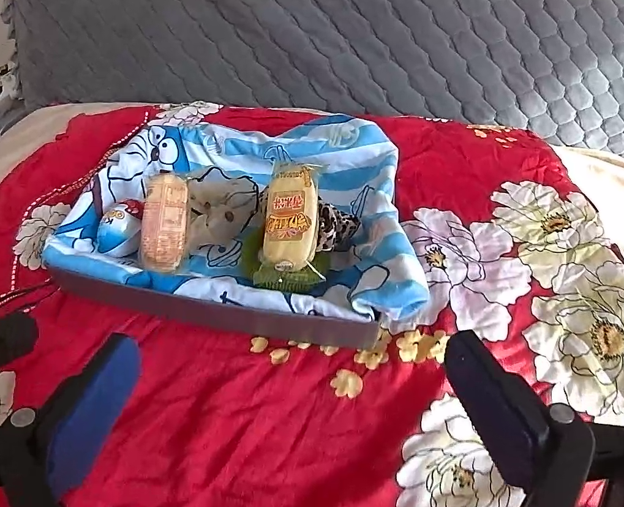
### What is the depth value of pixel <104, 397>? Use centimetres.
Roughly 8.4 cm.

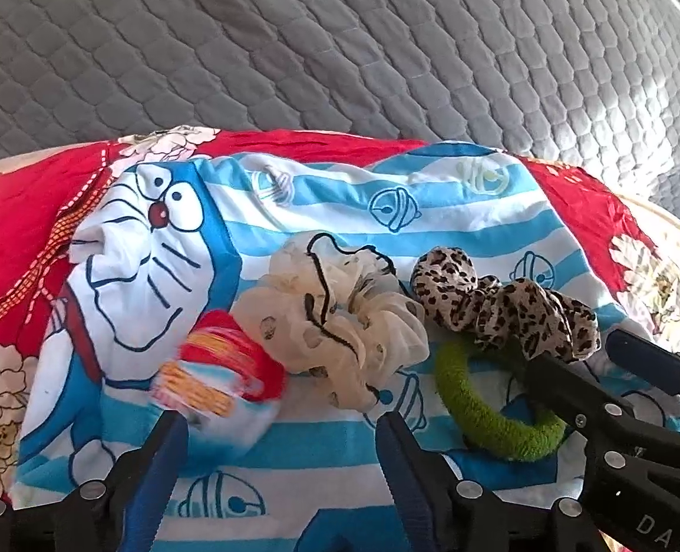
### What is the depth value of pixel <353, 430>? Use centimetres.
Roughly 15.7 cm.

